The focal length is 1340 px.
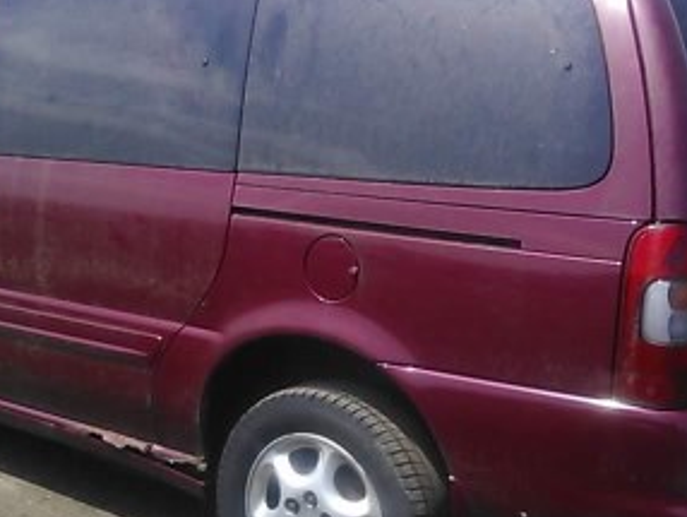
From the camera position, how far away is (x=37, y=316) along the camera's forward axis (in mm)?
4321

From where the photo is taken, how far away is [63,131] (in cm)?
429

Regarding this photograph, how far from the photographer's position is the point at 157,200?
4.00 m

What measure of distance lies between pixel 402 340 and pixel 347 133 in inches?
23.6

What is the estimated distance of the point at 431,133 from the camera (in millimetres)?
3526

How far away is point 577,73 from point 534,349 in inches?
27.0

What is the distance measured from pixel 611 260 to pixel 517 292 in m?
0.25

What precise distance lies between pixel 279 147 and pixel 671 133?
3.66ft

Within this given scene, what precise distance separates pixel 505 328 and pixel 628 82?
0.66 meters

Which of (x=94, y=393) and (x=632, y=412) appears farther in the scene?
(x=94, y=393)

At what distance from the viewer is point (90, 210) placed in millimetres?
4155

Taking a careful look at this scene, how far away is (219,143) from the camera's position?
392 centimetres

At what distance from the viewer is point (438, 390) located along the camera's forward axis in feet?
11.3

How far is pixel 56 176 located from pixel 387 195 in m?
1.26

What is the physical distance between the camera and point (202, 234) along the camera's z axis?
3.89 metres

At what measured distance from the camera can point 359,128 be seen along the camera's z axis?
3.65 metres

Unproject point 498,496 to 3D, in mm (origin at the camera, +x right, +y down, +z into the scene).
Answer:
(396, 608, 3409)

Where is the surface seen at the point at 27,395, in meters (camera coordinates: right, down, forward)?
(-1.07, 0.46, 4.46)

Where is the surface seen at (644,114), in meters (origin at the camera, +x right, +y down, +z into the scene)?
(0.71, -0.34, 3.23)

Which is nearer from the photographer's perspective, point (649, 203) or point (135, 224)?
point (649, 203)
